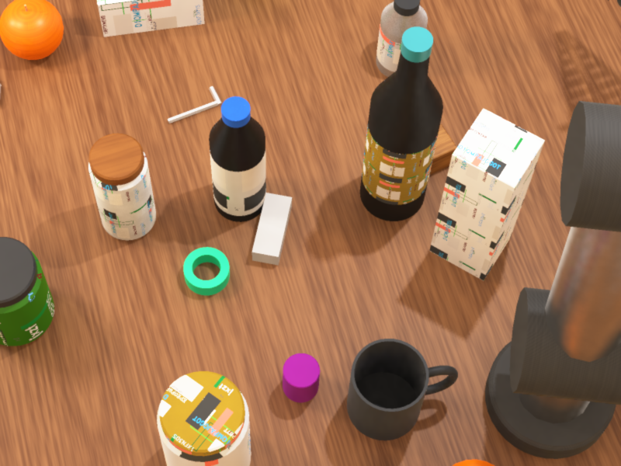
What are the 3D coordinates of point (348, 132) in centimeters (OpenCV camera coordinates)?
(4.6, -12.0, 154.5)

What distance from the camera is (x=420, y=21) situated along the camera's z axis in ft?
4.93

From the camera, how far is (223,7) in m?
1.63

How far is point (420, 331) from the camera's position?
4.684 feet

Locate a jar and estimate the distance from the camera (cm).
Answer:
[122,186], 136.2 cm

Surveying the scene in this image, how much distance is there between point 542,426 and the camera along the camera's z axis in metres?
1.34

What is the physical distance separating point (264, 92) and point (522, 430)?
518mm

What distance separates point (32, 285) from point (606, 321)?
57.7 centimetres

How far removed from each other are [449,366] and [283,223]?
26.4 cm

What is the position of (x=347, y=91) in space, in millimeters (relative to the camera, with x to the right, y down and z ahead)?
(45, -172, 1572)

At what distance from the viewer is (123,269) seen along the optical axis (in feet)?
4.77

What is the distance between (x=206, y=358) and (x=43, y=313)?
0.597 feet

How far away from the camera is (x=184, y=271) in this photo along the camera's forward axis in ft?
4.70

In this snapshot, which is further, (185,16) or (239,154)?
(185,16)

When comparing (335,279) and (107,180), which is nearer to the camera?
(107,180)

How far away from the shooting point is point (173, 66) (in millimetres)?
1582

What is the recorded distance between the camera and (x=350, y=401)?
4.408ft

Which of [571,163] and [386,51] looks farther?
[386,51]
